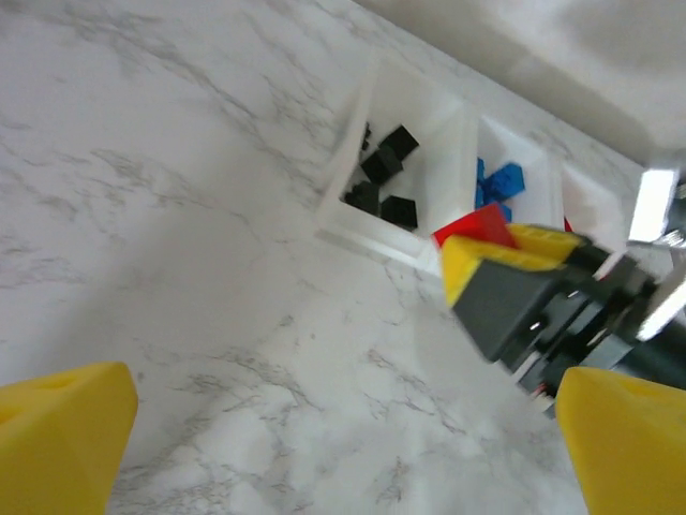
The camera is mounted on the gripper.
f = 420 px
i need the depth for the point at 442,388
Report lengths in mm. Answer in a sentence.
The point at 442,388 is at a depth of 400mm.
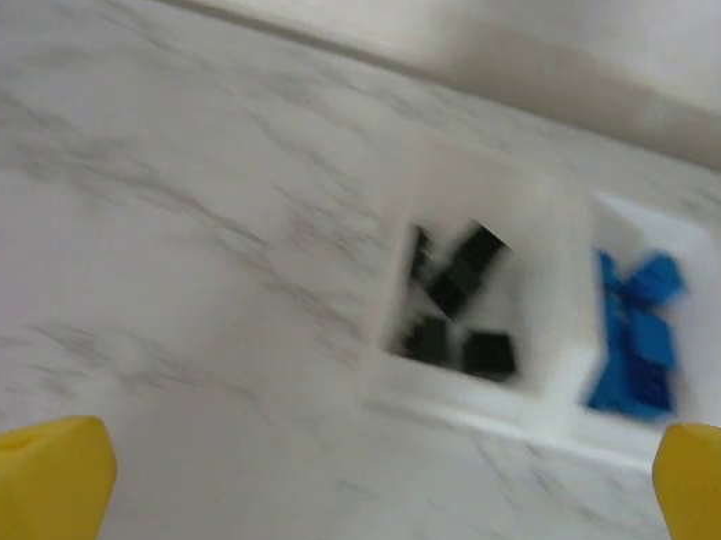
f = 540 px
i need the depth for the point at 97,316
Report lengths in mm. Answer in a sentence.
The point at 97,316 is at a depth of 321mm.
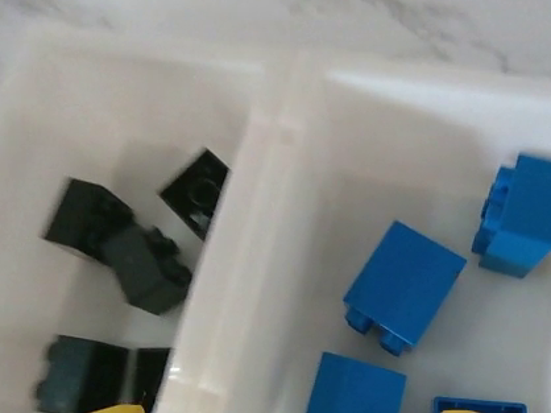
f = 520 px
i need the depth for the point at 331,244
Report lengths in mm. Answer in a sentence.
The point at 331,244 is at a depth of 238mm.
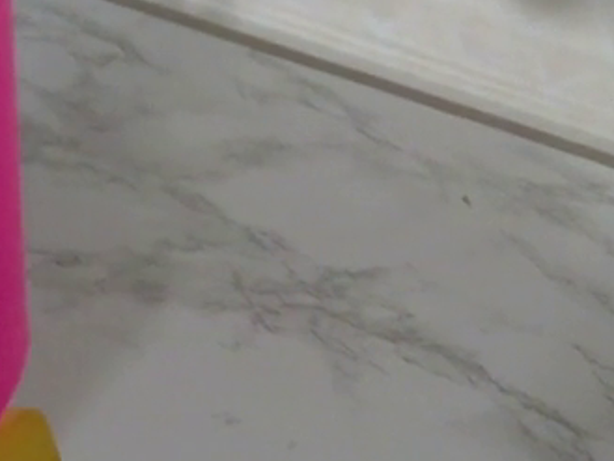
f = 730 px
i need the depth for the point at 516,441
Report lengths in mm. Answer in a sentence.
The point at 516,441 is at a depth of 313mm.
